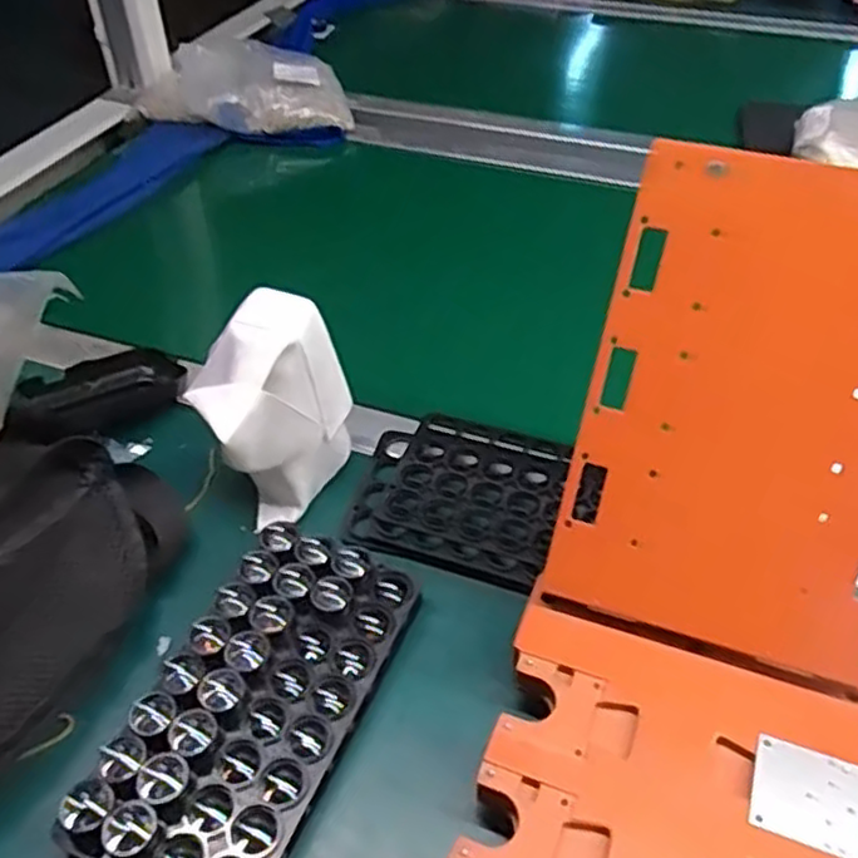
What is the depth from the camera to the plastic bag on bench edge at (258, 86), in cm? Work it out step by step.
Edge pixels: (141, 89), (354, 121)
Actual size across the view ≈ 25.7 cm
Size in the image = √((354 − 141)² + (121 − 89)²) = 215 px
Focal length ≈ 810 px
Distance = focal length × actual size ÷ size in the image = 810 × 25.7 ÷ 215 = 96.8 cm
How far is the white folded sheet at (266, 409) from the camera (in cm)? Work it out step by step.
Edge pixels: (231, 316), (328, 483)
Actual size across the view ≈ 12.0 cm
Size in the image = √((328 − 231)² + (483 − 316)²) = 193 px
Distance = focal length × actual size ÷ size in the image = 810 × 12.0 ÷ 193 = 50.4 cm
